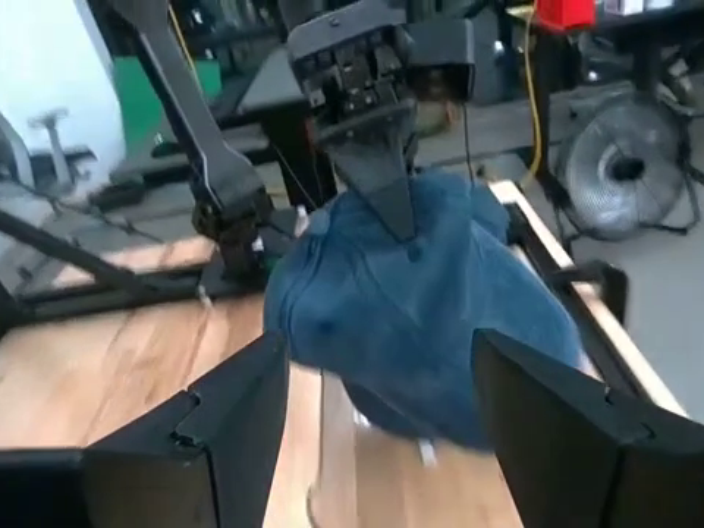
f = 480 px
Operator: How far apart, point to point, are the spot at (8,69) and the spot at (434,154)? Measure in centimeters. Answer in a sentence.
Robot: That's roughly 267 centimeters.
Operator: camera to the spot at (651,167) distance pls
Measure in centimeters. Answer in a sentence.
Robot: Its depth is about 185 centimeters.
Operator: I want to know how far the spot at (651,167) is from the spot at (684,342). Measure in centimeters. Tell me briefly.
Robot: Around 71 centimeters, point to point.
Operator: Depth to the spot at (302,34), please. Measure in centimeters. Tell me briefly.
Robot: 24 centimeters, roughly.
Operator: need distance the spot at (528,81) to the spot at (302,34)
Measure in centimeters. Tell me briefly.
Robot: Around 240 centimeters, point to point.
